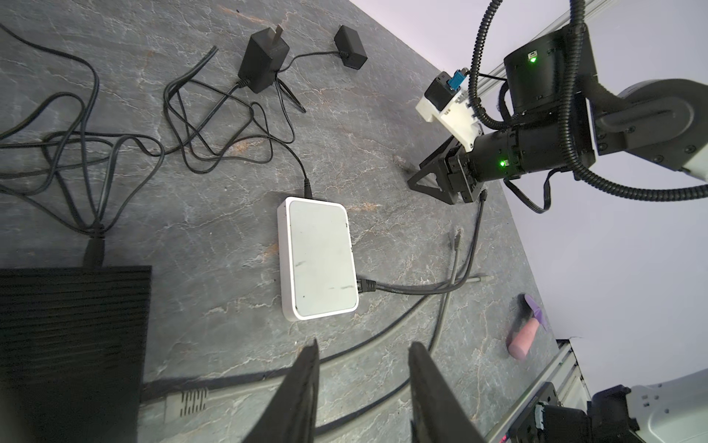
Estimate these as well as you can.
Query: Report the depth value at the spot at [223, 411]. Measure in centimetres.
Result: The distance from the camera to the spot at [223, 411] is 17.2 cm.
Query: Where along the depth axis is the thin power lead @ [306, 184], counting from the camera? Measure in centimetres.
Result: In this image, the depth of the thin power lead @ [306, 184] is roughly 27.5 cm.
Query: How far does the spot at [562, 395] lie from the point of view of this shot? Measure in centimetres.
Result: The depth of the spot at [562, 395] is 51.0 cm.
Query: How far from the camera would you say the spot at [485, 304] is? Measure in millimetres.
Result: The camera sees the spot at [485, 304] at a depth of 436 mm.
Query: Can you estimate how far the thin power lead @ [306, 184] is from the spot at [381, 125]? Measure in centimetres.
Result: A straight line from the spot at [381, 125] to the thin power lead @ [306, 184] would be 19.6 cm long.
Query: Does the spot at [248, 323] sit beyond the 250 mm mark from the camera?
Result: no
